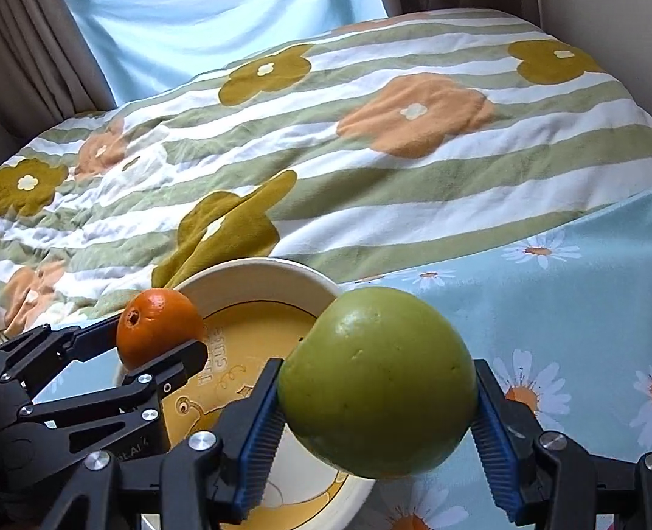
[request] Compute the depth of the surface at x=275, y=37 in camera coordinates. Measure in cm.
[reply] 121.6
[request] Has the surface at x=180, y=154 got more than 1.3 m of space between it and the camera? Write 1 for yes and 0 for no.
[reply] 0
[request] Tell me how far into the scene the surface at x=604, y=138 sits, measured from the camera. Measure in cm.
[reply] 44.8
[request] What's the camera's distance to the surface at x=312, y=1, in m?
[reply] 1.125
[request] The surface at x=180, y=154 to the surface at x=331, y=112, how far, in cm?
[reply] 36.6
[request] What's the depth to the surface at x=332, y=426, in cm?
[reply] 8.3
